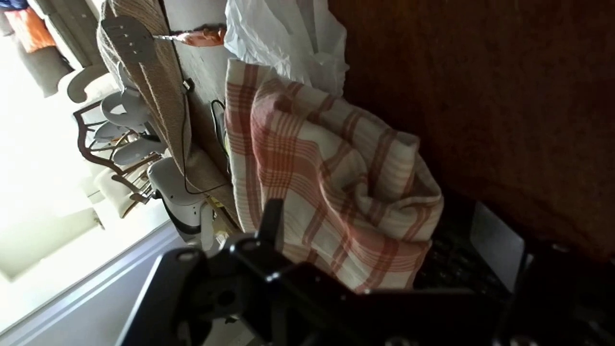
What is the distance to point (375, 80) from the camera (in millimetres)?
244

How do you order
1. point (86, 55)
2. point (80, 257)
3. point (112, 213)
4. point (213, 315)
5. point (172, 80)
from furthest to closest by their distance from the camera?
point (112, 213) → point (80, 257) → point (86, 55) → point (172, 80) → point (213, 315)

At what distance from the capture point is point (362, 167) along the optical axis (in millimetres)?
228

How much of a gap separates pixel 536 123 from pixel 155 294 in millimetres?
187

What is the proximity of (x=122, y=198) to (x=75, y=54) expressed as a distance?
1.74 m

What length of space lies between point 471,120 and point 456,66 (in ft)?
0.11

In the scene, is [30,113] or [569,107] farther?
[30,113]

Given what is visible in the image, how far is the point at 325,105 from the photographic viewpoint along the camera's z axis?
246 millimetres

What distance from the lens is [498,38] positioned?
17.0 centimetres

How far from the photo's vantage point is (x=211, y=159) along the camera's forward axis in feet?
2.16

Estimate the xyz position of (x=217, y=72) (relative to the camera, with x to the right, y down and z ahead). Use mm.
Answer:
(-113, -125, 433)

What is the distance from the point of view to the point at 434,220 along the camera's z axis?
22.3cm

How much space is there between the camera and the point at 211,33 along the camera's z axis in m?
0.37

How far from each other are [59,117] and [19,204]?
1.22 meters

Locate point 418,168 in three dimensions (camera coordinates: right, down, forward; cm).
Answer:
(6.9, -0.4, 22.5)

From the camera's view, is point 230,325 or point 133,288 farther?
point 230,325

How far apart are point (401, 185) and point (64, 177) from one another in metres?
5.49

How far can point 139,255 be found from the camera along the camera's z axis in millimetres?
1810

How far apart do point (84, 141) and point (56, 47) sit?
3.52m

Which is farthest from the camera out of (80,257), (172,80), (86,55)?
(80,257)

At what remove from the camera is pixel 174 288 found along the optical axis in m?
0.09

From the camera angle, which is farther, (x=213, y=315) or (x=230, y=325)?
(x=230, y=325)

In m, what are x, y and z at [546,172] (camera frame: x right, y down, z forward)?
(0.127, -0.001, 0.190)
